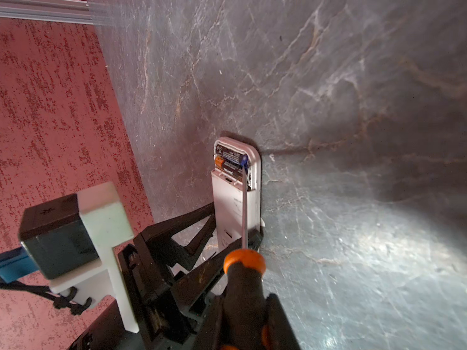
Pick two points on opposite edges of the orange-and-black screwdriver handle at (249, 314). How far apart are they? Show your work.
Physical size: about 1.5 cm
Opposite edges: (222, 313), (265, 316)
Apparent size = sqrt((265 - 222)^2 + (316 - 313)^2) = 43 px
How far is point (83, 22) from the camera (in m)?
0.568
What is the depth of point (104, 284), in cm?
14.1
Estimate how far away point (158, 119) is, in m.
0.331
